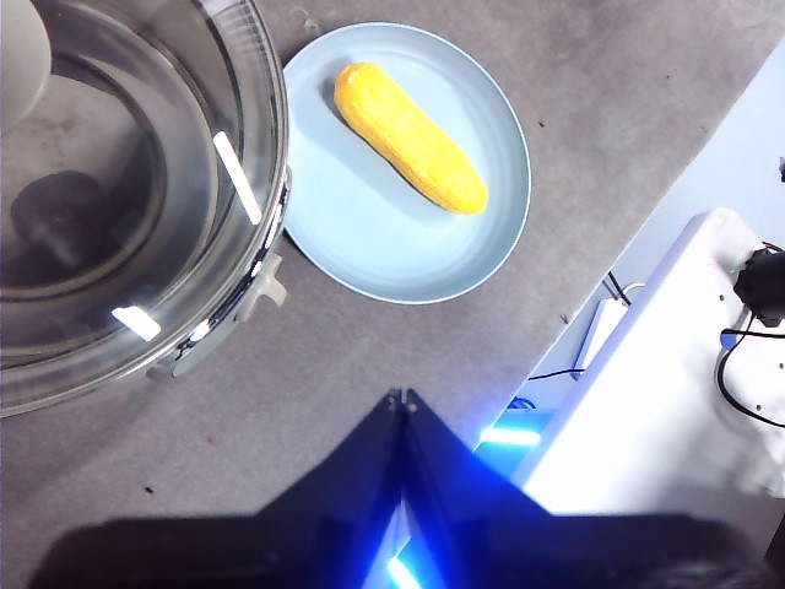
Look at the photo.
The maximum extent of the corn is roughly 136 mm.
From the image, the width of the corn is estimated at 43 mm.
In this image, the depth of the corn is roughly 385 mm.
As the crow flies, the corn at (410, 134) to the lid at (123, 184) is 184 mm.
